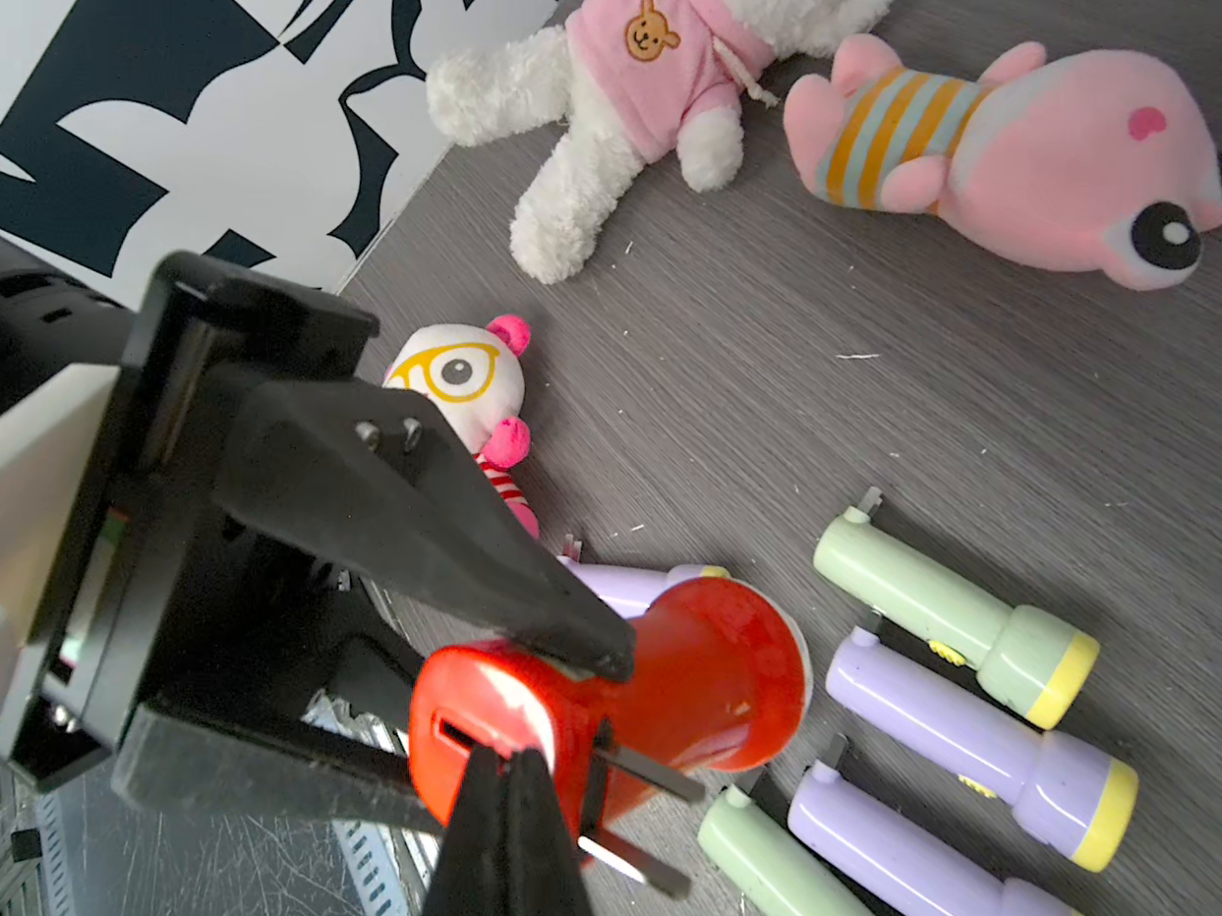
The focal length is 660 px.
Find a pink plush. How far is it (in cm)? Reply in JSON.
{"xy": [1064, 157], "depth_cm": 30.3}
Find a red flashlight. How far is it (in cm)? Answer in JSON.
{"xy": [710, 702], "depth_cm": 13.7}
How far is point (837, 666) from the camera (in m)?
0.35
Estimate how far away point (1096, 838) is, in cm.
27.2
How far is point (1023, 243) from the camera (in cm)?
33.0
